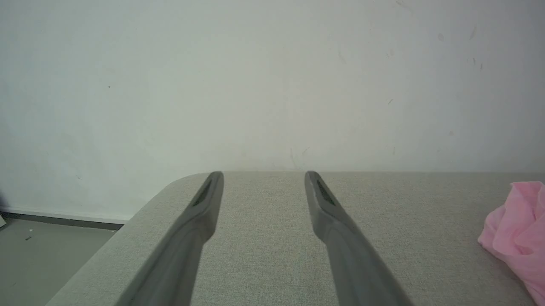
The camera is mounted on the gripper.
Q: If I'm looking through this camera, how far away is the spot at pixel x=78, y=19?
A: The depth is 0.50 m.
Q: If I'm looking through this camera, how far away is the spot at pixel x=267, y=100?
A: The depth is 0.52 m.
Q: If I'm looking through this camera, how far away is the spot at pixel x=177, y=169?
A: The depth is 0.68 m.
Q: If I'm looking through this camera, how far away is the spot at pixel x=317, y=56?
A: The depth is 0.46 m.
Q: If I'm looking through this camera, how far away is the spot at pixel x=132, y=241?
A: The depth is 0.32 m.
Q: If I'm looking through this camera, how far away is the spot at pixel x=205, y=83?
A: The depth is 0.53 m.
